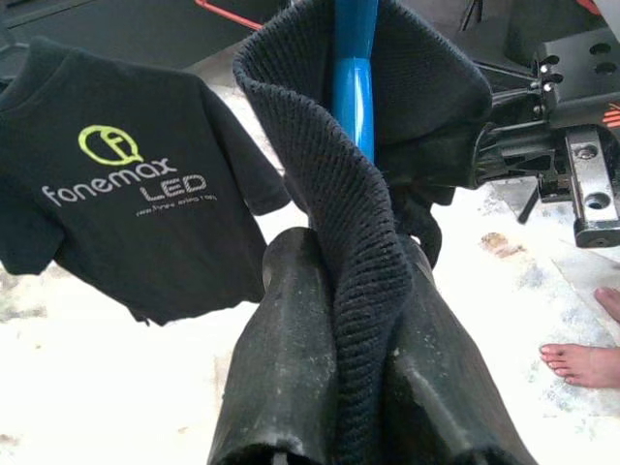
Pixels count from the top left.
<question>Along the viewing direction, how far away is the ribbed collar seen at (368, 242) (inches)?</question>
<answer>About 2.4 inches.</answer>
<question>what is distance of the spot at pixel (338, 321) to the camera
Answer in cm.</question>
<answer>About 6.0 centimetres.</answer>
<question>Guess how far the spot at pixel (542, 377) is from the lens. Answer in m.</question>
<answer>About 0.851 metres.</answer>
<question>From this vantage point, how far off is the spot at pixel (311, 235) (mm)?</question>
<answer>About 80 millimetres.</answer>
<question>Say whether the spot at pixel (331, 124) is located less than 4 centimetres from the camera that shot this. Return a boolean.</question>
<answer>False</answer>
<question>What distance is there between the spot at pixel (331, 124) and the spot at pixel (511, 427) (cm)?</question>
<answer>About 5.3 centimetres.</answer>
